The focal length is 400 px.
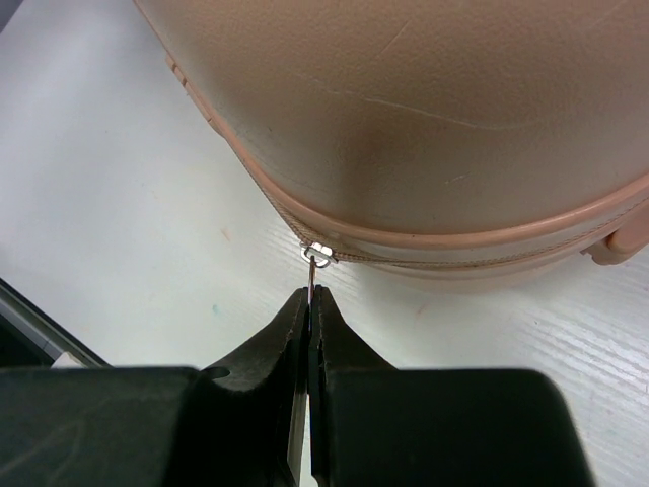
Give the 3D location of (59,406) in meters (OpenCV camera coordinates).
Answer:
(-0.021, 0.012, 0.031)

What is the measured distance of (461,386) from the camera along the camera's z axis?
0.103 ft

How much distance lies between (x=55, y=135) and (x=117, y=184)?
12.0cm

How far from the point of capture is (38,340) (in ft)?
1.06

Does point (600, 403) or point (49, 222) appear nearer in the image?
point (600, 403)

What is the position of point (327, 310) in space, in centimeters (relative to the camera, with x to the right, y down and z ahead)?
(0.1, 1.9, 11.7)

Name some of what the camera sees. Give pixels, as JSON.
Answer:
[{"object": "suitcase", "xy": [427, 112]}]

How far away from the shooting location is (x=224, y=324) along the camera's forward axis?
274 mm

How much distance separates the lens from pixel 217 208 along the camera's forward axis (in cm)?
31.0

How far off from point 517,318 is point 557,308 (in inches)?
0.83

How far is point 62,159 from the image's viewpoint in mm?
388

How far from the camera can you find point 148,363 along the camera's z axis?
283mm

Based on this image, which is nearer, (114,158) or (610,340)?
(610,340)

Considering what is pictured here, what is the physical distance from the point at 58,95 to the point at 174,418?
512 mm

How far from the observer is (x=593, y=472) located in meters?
0.19

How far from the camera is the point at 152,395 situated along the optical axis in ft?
0.10

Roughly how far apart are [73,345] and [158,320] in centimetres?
8.2

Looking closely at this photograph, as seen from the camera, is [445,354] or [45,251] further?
[45,251]
